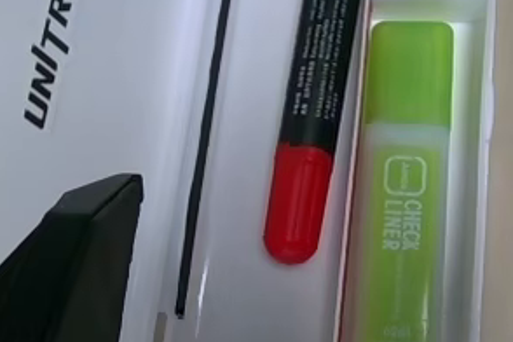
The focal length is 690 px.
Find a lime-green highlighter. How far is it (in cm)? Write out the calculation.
Position in the image: (396, 267)
Edges: (355, 209), (444, 213)
Size in pixels = √((444 − 355)² + (213 − 209)²) = 89 px
Physical size ≈ 2.5 cm
Depth = focal length × physical size ÷ size in pixels = 690 × 2.5 ÷ 89 = 19.4 cm
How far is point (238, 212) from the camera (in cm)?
21.1
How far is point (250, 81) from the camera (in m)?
0.222
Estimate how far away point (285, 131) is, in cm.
20.7
